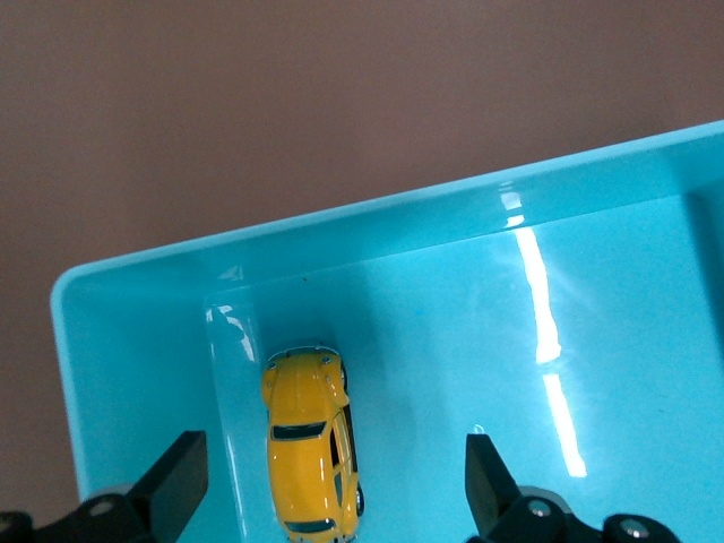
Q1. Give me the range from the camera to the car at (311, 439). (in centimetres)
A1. The depth is 21.3 centimetres.

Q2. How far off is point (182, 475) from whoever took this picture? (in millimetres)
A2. It's roughly 130 millimetres from the lens.

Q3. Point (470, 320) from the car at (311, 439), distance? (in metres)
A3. Around 0.105 metres, point to point.

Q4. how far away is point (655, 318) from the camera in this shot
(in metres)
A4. That's 0.232 metres.

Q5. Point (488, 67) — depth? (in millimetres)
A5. Around 247 millimetres.

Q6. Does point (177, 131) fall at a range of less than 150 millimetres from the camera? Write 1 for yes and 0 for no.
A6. 0

